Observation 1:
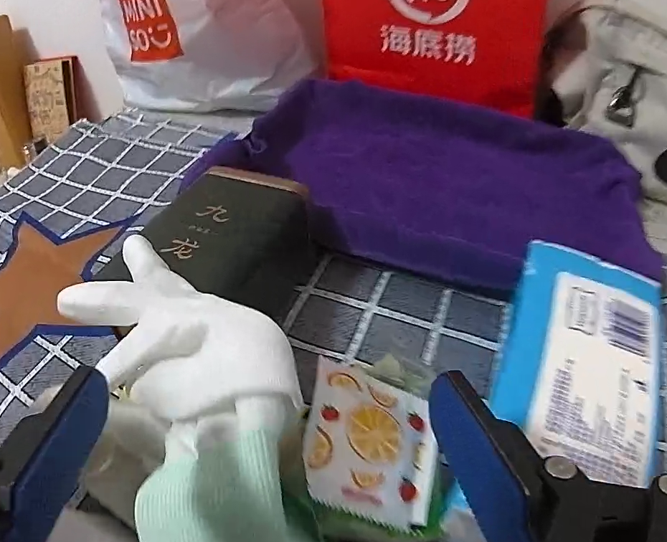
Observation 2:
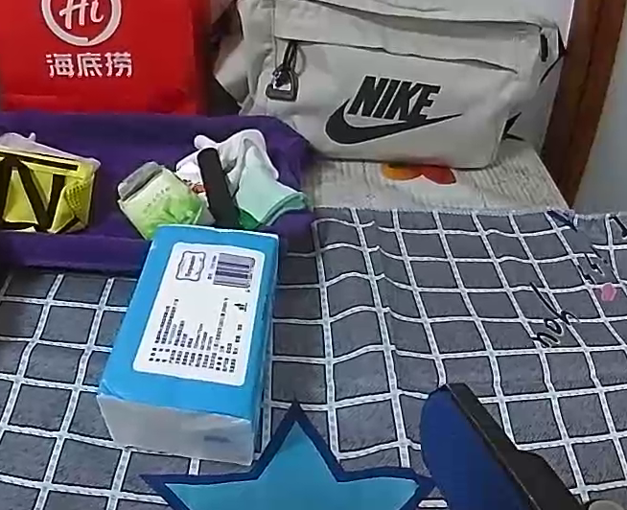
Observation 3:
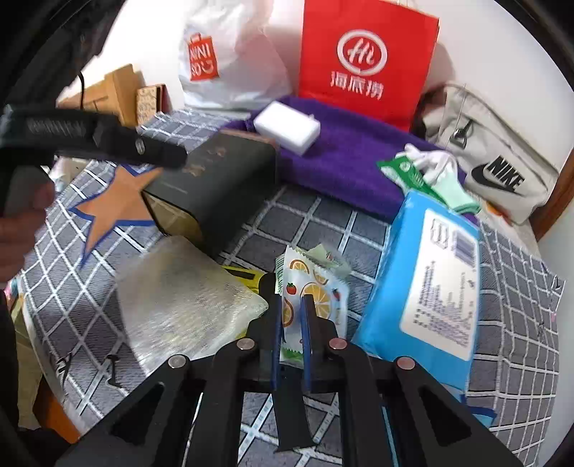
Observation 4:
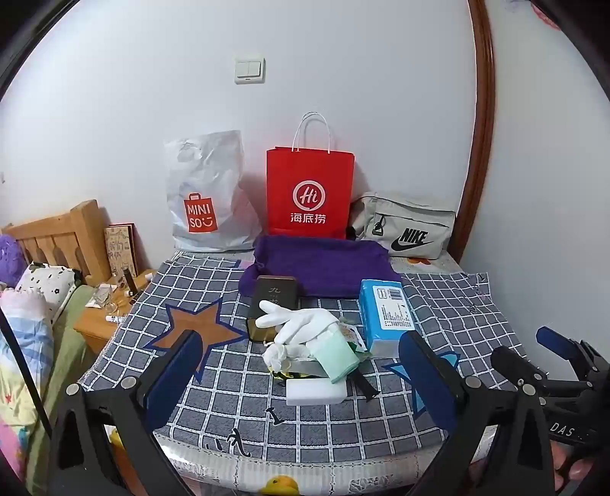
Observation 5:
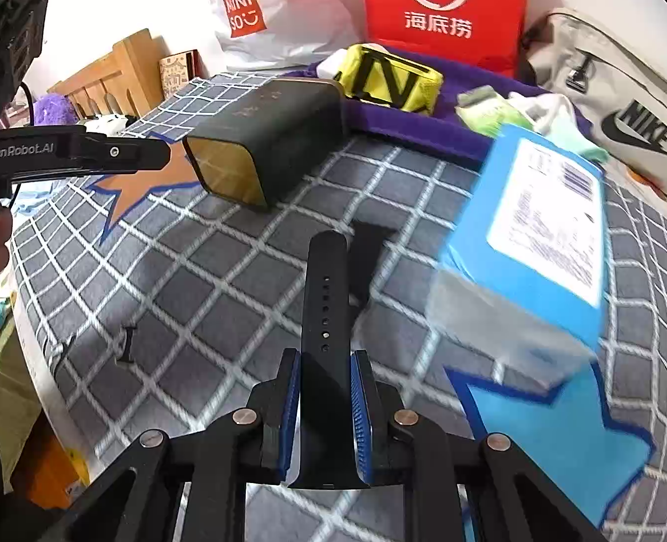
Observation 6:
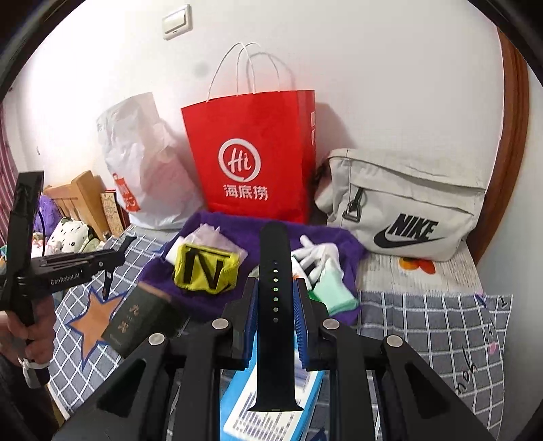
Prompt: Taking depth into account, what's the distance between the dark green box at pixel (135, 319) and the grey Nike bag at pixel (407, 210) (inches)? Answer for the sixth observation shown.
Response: 17.6

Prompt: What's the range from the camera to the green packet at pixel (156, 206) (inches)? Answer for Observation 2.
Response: 18.8

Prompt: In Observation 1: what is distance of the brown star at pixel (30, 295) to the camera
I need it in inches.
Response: 10.8

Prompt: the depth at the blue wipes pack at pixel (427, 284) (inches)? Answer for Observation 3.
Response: 4.9

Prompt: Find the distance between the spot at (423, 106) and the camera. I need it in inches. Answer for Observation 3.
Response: 12.4

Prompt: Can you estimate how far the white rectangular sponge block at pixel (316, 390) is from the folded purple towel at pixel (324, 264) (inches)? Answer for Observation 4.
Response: 14.7

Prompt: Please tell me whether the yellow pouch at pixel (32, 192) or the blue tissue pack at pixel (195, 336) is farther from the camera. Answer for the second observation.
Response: yellow pouch

